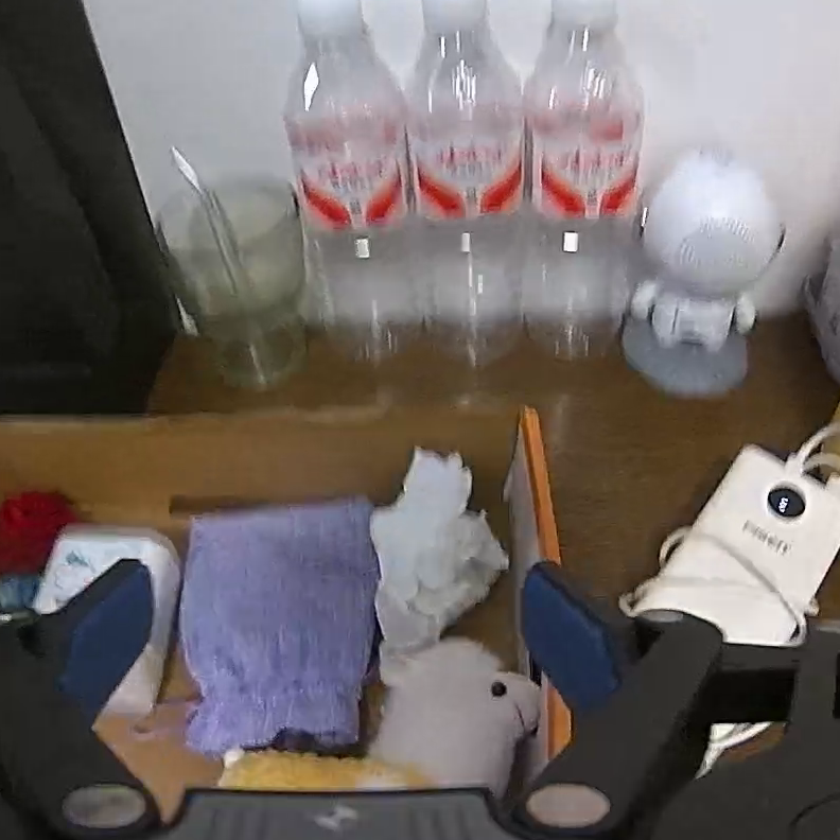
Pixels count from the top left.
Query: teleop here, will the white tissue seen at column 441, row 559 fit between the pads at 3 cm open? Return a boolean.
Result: False
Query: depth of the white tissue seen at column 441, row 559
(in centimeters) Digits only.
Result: 34.0
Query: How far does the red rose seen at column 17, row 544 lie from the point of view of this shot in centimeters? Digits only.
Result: 38.5
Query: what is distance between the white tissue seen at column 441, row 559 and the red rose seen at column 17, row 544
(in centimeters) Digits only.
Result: 21.8
